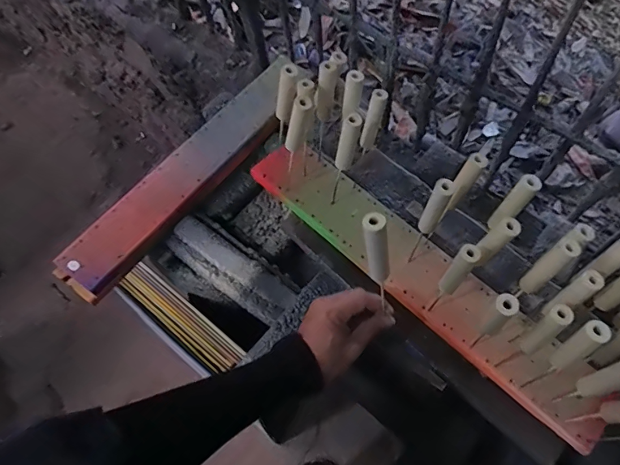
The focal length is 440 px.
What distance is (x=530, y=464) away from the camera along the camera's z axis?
533mm

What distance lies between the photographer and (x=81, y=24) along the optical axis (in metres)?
1.817

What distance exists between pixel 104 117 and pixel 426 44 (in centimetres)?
155.6

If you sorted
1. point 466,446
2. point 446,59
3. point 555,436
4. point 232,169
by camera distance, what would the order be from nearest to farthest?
point 555,436 → point 466,446 → point 232,169 → point 446,59

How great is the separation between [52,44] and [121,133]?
590 millimetres

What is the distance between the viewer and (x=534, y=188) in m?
0.408

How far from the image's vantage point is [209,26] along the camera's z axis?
1492 millimetres

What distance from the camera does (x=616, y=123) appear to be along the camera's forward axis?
197.4cm

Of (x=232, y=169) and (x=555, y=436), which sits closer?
(x=555, y=436)

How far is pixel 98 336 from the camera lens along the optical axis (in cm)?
165.2

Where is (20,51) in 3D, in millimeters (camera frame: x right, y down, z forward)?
(-1379, -866, 2252)

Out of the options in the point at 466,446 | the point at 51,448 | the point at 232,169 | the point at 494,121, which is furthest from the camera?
the point at 494,121

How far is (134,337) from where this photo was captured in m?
1.681

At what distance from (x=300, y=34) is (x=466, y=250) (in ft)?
6.235

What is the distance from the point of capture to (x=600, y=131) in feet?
6.448

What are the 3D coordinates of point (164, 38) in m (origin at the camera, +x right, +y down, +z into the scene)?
(-0.482, -0.651, 1.533)

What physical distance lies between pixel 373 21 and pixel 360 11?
3.66 inches

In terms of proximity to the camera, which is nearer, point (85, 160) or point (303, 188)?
point (303, 188)

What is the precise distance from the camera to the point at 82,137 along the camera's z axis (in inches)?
81.01

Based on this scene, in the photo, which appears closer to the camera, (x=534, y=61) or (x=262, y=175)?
(x=262, y=175)

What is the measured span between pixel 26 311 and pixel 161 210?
3.889 ft

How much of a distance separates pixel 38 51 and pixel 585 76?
2.711 metres

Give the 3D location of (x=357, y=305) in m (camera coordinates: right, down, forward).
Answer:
(0.051, 0.078, 0.466)
